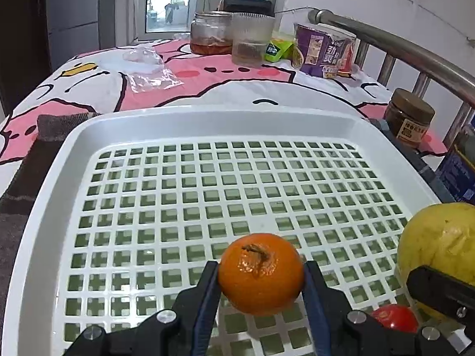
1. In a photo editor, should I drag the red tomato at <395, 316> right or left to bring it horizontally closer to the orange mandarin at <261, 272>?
Left.
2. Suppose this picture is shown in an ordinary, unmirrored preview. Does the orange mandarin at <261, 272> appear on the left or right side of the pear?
Left.
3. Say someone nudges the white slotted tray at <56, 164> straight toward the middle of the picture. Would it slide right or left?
Right.
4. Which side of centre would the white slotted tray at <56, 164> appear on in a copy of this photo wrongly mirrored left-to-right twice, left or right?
Left.
